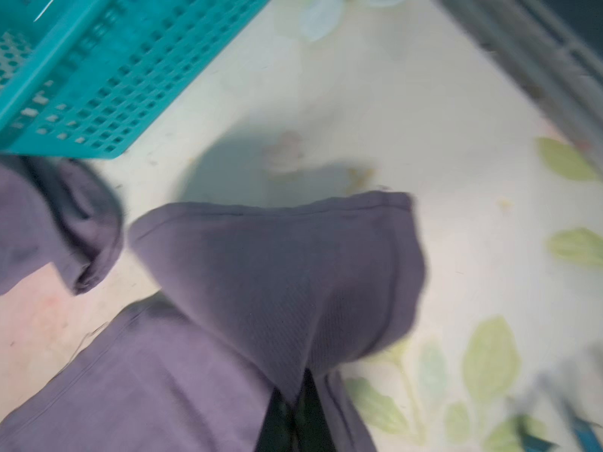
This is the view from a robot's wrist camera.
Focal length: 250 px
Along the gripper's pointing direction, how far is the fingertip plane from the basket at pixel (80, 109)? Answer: 15.5 centimetres.
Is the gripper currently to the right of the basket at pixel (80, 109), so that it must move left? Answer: Yes.
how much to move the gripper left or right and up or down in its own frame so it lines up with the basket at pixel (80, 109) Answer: 15.9 centimetres left / 7.9 centimetres up.
